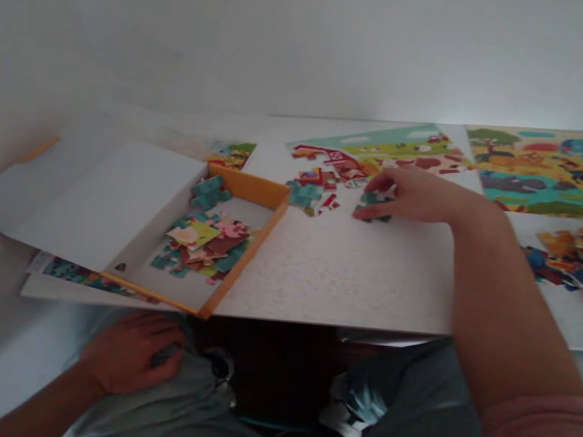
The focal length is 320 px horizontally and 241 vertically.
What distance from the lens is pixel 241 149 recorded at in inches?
20.03

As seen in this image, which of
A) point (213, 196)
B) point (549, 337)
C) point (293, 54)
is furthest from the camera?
point (293, 54)

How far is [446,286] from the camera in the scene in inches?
15.32

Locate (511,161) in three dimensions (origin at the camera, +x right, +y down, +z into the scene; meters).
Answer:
(0.327, -0.111, 0.546)

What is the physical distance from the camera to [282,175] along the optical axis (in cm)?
48.1

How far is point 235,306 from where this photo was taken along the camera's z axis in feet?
1.144

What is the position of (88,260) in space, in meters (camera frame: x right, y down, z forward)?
(-0.209, 0.057, 0.300)

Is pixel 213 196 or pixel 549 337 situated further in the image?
pixel 213 196

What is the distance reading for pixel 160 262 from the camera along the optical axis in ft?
1.207

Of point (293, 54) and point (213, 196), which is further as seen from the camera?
point (293, 54)

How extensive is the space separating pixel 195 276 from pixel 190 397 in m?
0.205

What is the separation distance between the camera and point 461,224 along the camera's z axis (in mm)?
356

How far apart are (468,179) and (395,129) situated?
15.8 cm

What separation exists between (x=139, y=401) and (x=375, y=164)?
526 millimetres

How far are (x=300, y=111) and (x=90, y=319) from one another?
0.545 meters

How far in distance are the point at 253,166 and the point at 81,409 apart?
45.4 centimetres

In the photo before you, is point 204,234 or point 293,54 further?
point 293,54

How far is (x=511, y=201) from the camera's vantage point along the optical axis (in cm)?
49.4

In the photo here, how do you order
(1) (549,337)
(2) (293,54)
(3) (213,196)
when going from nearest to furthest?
(1) (549,337) < (3) (213,196) < (2) (293,54)

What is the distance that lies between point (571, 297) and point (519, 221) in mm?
133

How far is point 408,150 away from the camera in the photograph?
0.541 m

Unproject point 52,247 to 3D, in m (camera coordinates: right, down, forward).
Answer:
(-0.248, 0.038, 0.298)

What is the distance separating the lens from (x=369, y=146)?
540 millimetres
